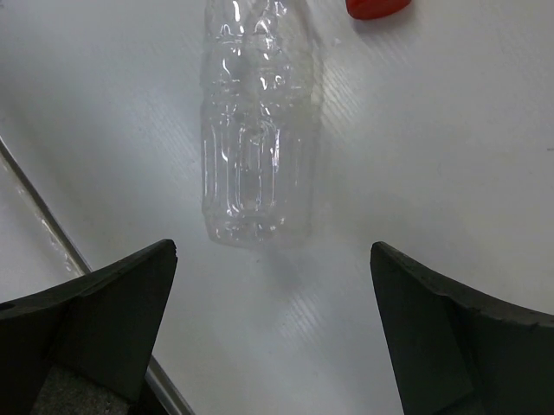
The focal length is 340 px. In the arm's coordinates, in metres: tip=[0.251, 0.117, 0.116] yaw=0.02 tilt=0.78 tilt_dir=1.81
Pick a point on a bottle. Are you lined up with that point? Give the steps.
Bottle: pixel (258, 108)
Going straight down, the gripper lands at: (307, 215)
Gap right in the image: about -0.035 m
Gap up in the image: about 0.077 m
Image right, in the arm's axes = (cos(yaw), sin(yaw)) = (cos(0.02), sin(0.02)) = (1.000, 0.020)
Image up, in the arm's axes = (-sin(yaw), cos(yaw)) = (-0.020, 1.000)
Move = gap right * image right + gap up * image up = -0.035 * (1.000, 0.020) + 0.077 * (-0.020, 1.000) = (-0.037, 0.076) m
Target = tip + move = (0.251, 0.117) + (-0.037, 0.076) = (0.214, 0.193) m
Length of the move = sqrt((-0.037)^2 + 0.076^2) = 0.085 m
Lined up (within 0.02 m)? 0.085 >= 0.02, so no
